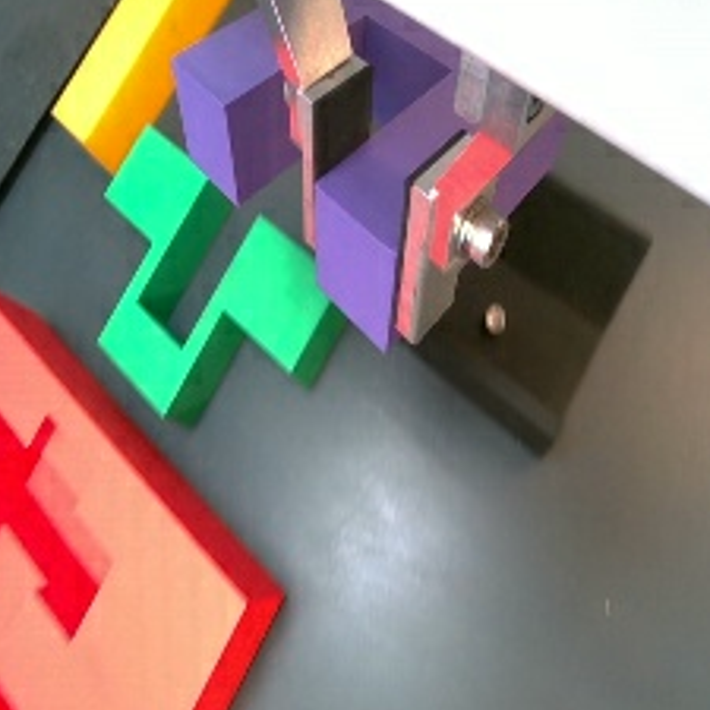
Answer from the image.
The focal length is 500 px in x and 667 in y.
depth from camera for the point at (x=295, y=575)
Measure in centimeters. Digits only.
26.4
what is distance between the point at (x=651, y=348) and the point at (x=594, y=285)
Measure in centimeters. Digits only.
4.0
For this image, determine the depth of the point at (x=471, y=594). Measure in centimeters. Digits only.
24.4
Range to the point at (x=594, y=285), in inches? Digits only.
9.7
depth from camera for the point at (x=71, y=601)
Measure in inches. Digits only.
9.8
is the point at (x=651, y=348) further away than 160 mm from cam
Yes
